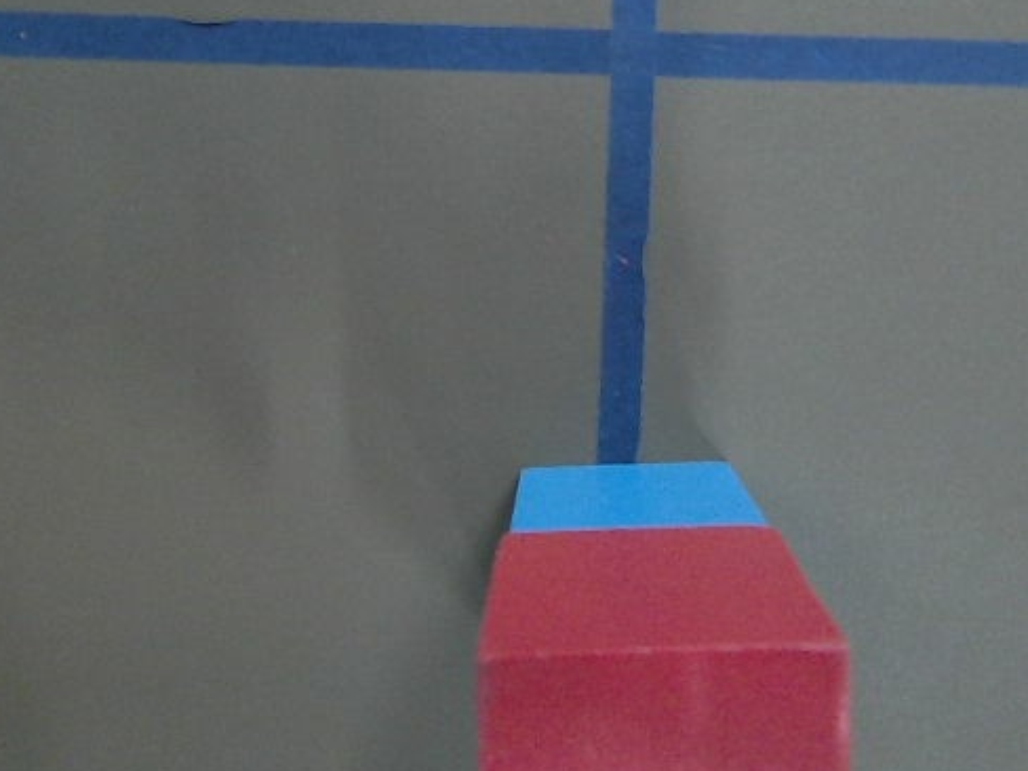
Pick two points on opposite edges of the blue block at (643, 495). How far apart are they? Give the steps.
Real size ≈ 4.8 cm
Edge pixels: (516, 499), (748, 493)
Apparent size = √((748 - 516)² + (499 - 493)²) = 232 px
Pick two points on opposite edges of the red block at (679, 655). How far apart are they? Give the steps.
Real size ≈ 5.1 cm
Edge pixels: (479, 655), (847, 655)
Apparent size = 847 - 479 = 368 px
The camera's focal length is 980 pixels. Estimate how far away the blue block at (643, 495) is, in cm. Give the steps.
Depth = focal length × real size / apparent size = 980 × 4.8 / 232 = 20.3 cm
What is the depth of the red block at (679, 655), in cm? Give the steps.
Depth = focal length × real size / apparent size = 980 × 5.1 / 368 = 13.6 cm
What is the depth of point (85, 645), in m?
0.23
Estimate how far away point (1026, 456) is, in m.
0.23
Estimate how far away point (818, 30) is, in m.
0.22
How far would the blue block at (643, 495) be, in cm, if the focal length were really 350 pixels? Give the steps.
Depth = focal length × real size / apparent size = 350 × 4.8 / 232 = 7.2 cm
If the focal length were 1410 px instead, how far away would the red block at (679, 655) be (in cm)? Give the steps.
Depth = focal length × real size / apparent size = 1410 × 5.1 / 368 = 19.5 cm
